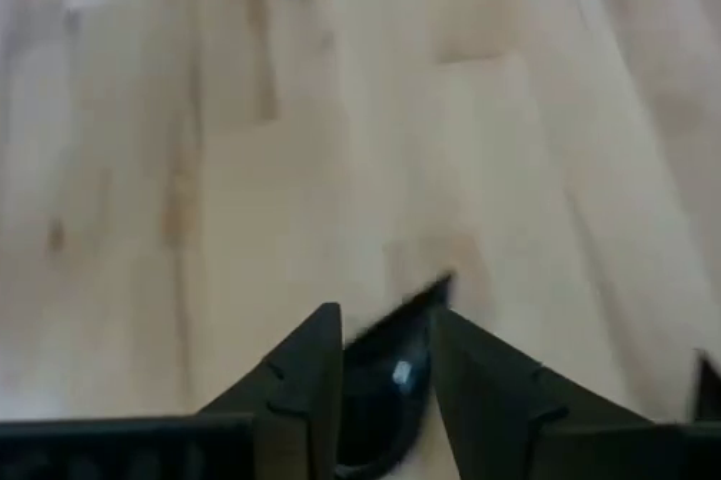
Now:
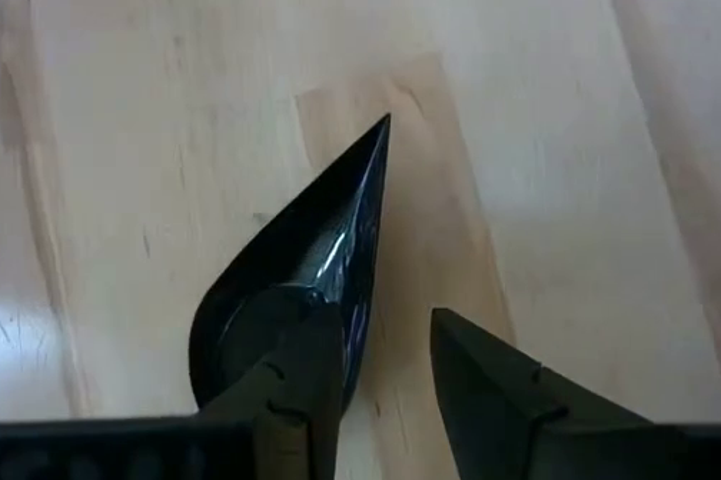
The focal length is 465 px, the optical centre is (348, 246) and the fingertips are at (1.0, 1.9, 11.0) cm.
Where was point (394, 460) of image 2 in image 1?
out of view
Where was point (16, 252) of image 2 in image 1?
[161, 326]
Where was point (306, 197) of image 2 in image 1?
[388, 324]
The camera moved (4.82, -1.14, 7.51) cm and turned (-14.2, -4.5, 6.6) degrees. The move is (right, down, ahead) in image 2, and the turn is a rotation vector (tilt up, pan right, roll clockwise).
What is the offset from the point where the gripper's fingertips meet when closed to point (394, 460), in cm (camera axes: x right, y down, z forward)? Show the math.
Match in image 1: out of view, so can't triangulate
Depth by eye ≈ 13.4 cm
Right of the camera = (x - centre x) · depth / focal length = (394 - 348) · 13.4 / 465 = 1.3 cm
Down from the camera = (y - centre y) · depth / focal length = (460 - 246) · 13.4 / 465 = 6.2 cm
Offset = (right, down, depth) - fingertips = (1.3, 6.2, 13.4) - (1.0, 1.9, 11.0) = (0.3, 4.3, 2.4) cm
Is that point where the fingertips would close? no
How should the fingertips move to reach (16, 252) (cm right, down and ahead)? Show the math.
Match in image 1: (161, 326)
Lens distortion: small
Without the rotation = (161, 326) rotated by (14.2, 4.5, -6.6) degrees = (208, 228)
Disparity in x = 208 - 16 = 192 px
Pixels from centre = 208 - 348 = -140 px
Depth = (focal length · move right - pixels from centre · move ahead) / disparity = (465 · 4.82 - (-140) · 7.51) / 192 = (2241.3 - (-1051.4)) / 192 = 3292.7 / 192 = 17.1 cm
Right of the camera ≈ -12.4 cm
Down from the camera ≈ 0.2 cm
Offset = (right, down, depth) - fingertips = (-12.4, 0.2, 17.1) - (1.0, 1.9, 11.0) = (-13.4, -1.7, 6.1) cm
Is that point where the fingertips would close? no
